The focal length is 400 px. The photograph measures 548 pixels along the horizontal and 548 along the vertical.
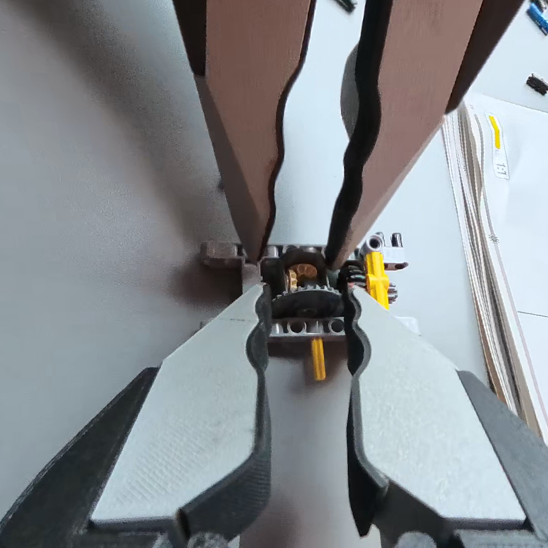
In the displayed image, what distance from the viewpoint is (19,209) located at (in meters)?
0.16

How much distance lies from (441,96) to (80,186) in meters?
0.13

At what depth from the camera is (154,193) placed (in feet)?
0.58

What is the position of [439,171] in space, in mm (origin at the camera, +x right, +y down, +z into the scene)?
(91, -54, 220)

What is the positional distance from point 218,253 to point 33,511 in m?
0.11

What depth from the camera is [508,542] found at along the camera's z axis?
5.3 centimetres

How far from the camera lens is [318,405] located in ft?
0.50

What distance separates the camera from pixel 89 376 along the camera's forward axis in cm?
13.9

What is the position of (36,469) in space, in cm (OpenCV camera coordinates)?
(-7.3, 6.1, 12.4)

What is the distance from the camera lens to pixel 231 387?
8.7 centimetres

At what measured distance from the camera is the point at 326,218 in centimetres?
19.0

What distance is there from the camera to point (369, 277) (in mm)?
154

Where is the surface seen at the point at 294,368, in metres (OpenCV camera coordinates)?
(0.009, 0.038, 0.156)

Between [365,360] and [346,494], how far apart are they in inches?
2.95

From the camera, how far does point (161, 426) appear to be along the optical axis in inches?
3.06
